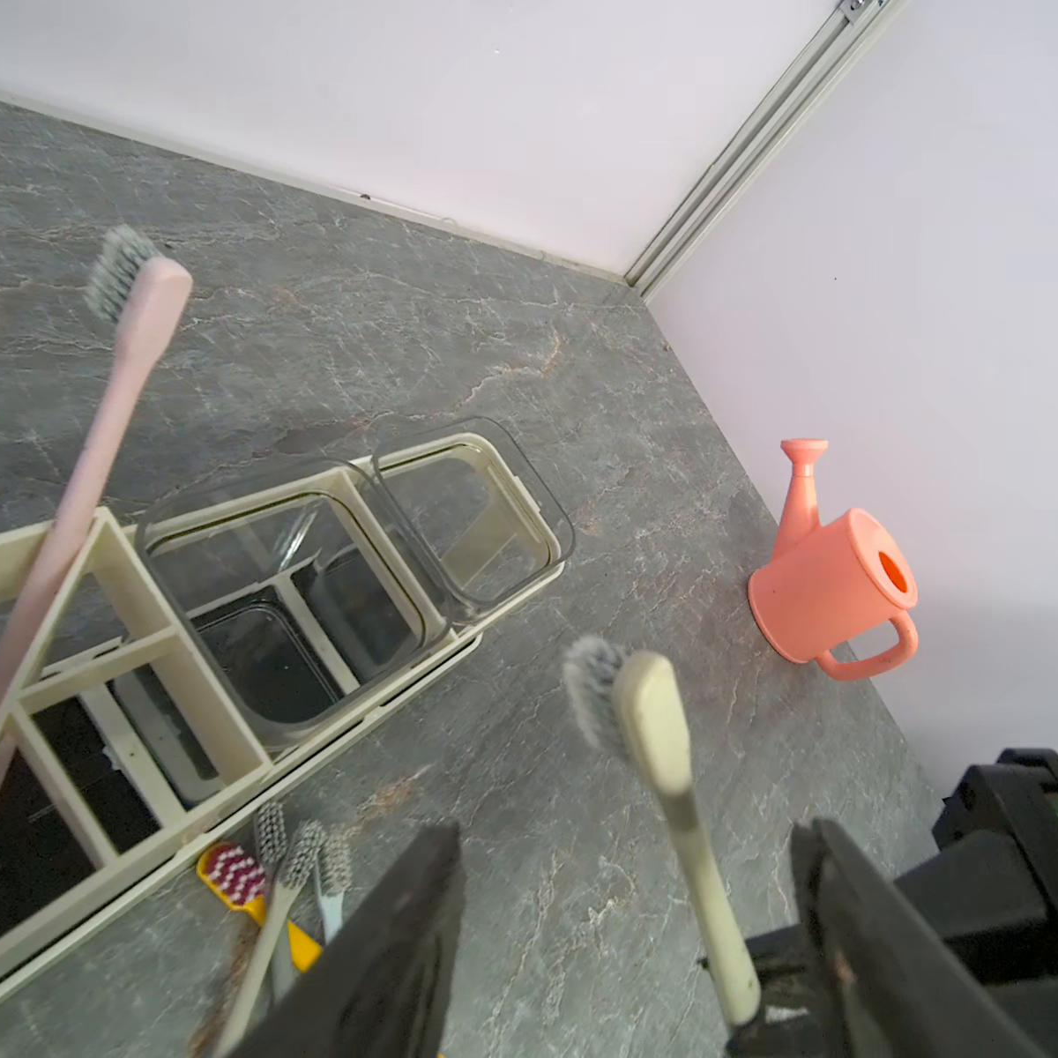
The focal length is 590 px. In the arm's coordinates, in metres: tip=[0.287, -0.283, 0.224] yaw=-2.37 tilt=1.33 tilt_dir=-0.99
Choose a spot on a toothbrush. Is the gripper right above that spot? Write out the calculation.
Toothbrush: at (137, 284)
Going straight down, the gripper lands at: (251, 1026)
Offset right in the picture ≈ -0.112 m
Offset up in the picture ≈ 0.095 m
Picture right, in the arm's axes = (cos(yaw), sin(yaw)) = (cos(-2.37), sin(-2.37)) = (-0.717, -0.697)
Picture up, in the arm's axes = (-sin(yaw), cos(yaw)) = (0.697, -0.717)
Move = offset right × picture right + offset up × picture up = -0.112 × (-0.717, -0.697) + 0.095 × (0.697, -0.717) = (0.147, 0.010) m
New position = tip + move = (0.287, -0.283) + (0.147, 0.010) = (0.434, -0.273) m
Distance to move = √(0.147² + 0.010²) = 0.147 m
Lined up (within 0.02 m)? 0.147 ≥ 0.02, so no
